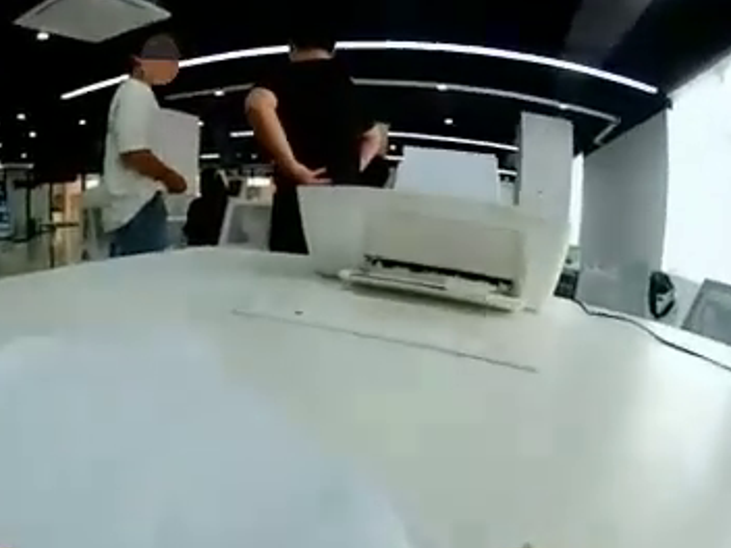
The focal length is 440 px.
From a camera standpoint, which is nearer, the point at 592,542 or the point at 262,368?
the point at 592,542

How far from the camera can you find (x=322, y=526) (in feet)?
0.429

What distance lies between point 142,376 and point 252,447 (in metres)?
0.104

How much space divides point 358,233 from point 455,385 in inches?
16.91

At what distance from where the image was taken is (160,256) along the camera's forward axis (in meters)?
0.854

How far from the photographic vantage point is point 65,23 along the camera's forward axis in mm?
2435

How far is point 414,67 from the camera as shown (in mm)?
4747

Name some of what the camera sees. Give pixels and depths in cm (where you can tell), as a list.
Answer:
- glossy white worktop (669, 482)
- white printer (430, 243): 68.1 cm

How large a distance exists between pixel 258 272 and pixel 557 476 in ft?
1.960

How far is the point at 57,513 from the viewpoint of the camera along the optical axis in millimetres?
103

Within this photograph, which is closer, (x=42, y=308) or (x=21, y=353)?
(x=21, y=353)

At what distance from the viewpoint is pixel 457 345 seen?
39.0 cm

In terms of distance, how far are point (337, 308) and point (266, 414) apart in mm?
271

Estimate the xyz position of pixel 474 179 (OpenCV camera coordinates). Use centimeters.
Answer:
(23.5, -20.3, 89.5)

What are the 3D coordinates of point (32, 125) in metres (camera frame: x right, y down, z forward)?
(-3.715, -2.033, 3.899)

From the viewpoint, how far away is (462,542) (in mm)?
130

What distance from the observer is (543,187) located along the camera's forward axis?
5305 mm

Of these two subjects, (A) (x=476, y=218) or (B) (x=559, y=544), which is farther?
(A) (x=476, y=218)
